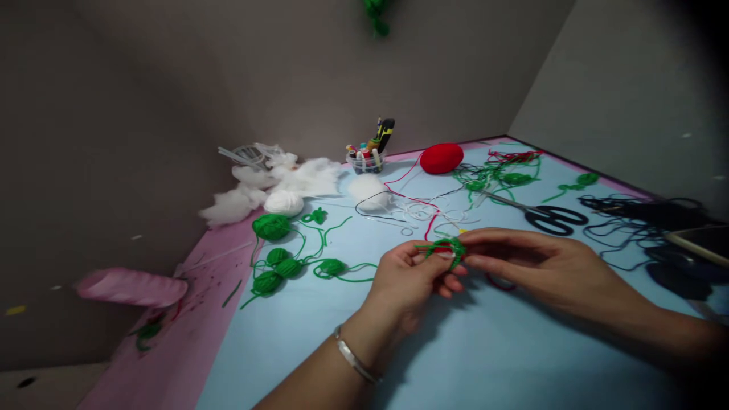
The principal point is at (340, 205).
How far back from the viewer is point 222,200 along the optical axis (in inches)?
15.18

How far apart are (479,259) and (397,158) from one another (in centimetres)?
41.3

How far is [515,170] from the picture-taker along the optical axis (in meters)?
0.37

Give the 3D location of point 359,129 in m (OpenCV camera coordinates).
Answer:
(0.102, -0.556, 0.984)

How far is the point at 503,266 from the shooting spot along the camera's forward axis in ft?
0.53

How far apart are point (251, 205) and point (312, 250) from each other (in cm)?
21.0

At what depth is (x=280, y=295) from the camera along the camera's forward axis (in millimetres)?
258

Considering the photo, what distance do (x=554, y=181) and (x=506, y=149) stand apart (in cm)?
15.5

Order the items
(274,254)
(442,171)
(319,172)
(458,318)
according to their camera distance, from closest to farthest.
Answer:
(458,318)
(274,254)
(442,171)
(319,172)

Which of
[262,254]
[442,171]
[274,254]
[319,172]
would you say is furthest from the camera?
[319,172]

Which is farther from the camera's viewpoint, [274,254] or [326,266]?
[274,254]

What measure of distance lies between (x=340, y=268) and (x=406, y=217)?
164 millimetres

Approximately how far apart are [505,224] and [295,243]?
1.126ft

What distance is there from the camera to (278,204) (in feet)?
1.16

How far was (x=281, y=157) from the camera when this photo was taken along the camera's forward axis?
463 millimetres

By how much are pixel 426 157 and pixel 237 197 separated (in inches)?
17.11

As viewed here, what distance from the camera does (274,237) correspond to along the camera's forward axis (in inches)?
12.74

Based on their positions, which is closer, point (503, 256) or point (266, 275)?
point (503, 256)

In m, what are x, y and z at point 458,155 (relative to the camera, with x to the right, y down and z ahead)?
(0.242, -0.138, 0.371)

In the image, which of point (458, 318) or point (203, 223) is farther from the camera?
point (203, 223)

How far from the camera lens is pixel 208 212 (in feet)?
1.27

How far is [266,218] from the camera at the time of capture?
32.4cm

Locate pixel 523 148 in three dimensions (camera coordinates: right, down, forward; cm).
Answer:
(42.8, -17.6, 42.1)
